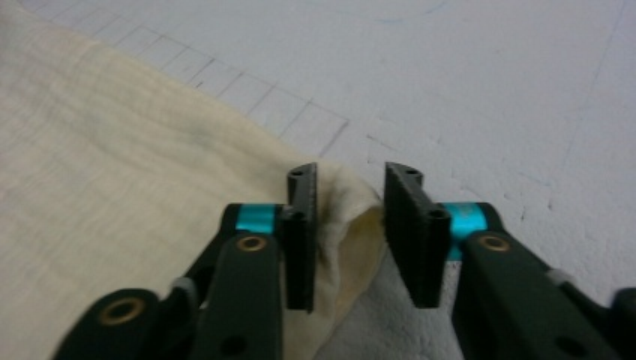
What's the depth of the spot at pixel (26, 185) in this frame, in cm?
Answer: Approx. 13.6 centimetres
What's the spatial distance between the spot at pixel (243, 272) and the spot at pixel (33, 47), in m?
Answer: Approx. 0.204 metres
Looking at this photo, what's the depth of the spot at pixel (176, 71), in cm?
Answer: Approx. 16.1 centimetres
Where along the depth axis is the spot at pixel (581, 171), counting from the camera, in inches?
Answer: Approx. 4.5 inches
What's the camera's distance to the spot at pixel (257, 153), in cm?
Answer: Approx. 11.9 centimetres
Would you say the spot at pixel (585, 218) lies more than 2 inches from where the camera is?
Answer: Yes
